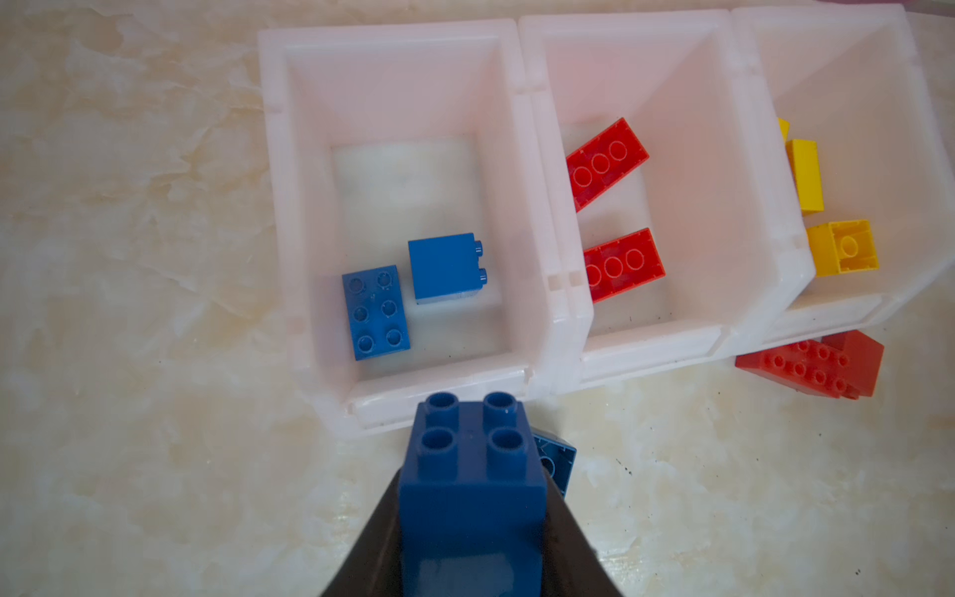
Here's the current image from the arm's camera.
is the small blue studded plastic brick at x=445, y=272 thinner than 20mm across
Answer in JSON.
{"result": false}
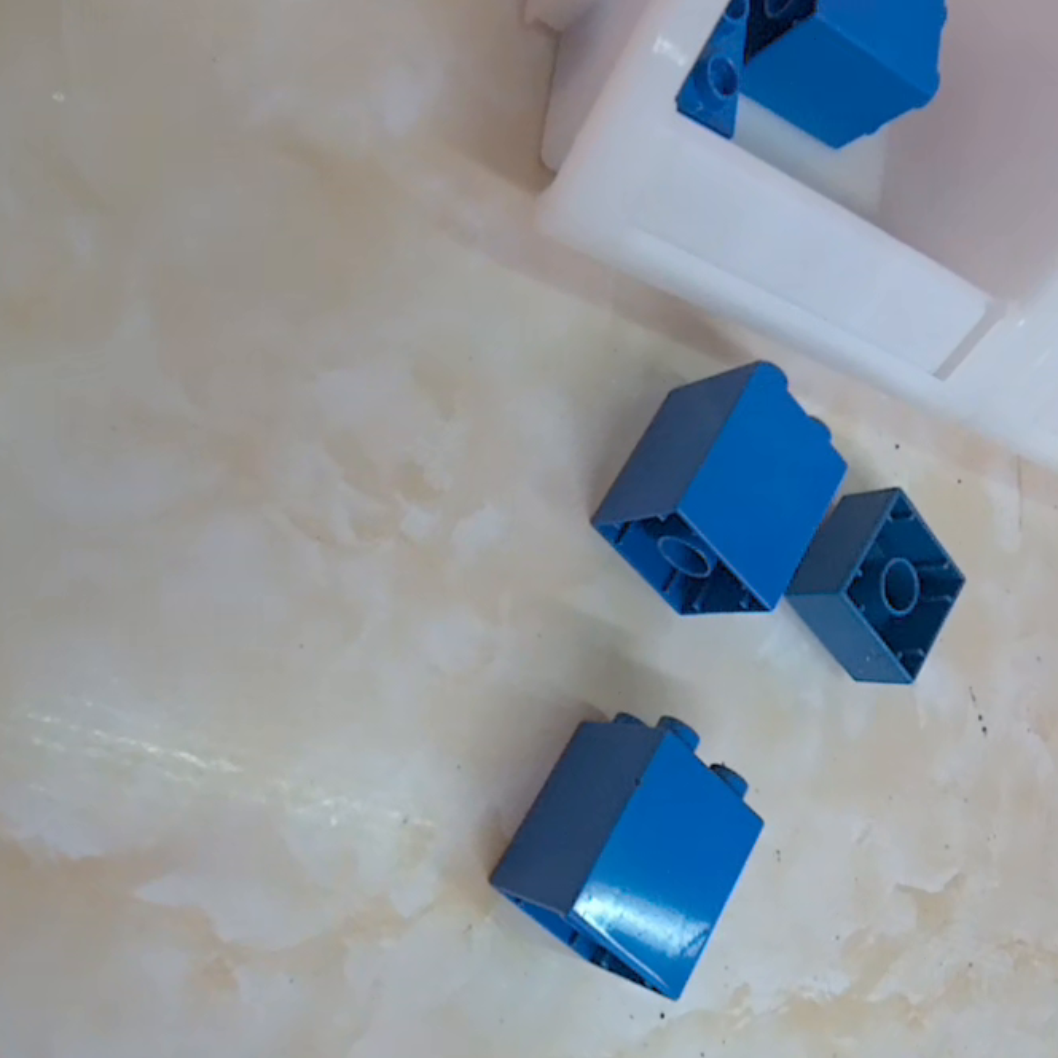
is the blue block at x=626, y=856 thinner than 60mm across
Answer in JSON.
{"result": true}
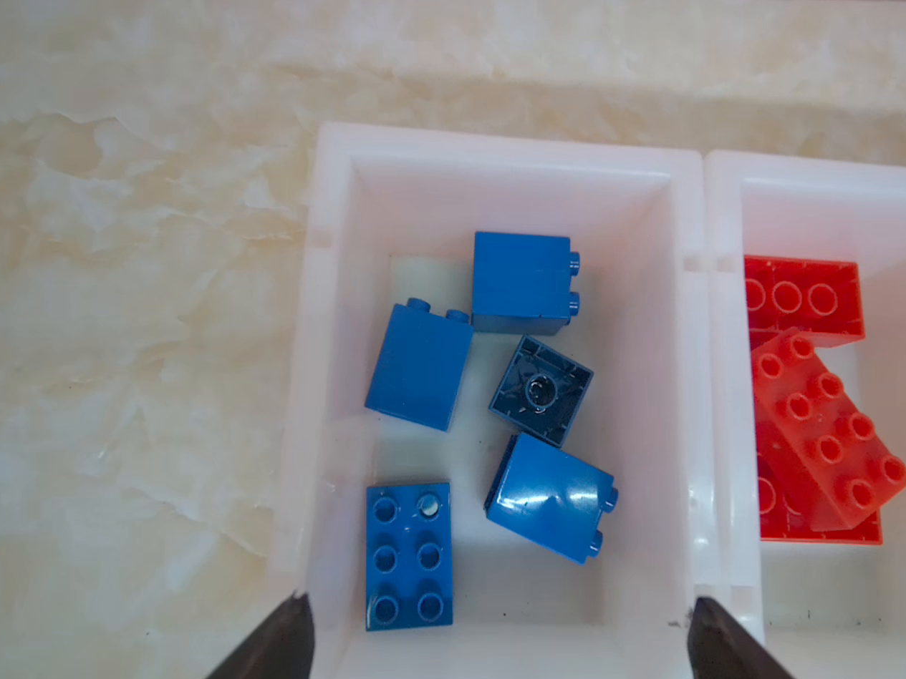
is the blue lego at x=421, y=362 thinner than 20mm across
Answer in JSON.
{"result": false}
